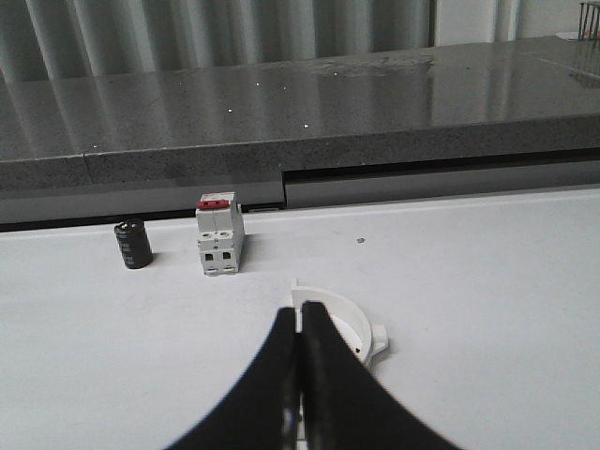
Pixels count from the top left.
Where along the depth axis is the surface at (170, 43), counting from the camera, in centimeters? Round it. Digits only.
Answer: 103
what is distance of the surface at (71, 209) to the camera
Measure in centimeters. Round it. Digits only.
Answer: 59
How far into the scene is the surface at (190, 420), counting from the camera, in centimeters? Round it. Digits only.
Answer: 32
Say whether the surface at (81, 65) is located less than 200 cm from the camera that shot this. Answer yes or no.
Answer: yes
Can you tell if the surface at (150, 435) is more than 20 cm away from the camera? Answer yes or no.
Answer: yes
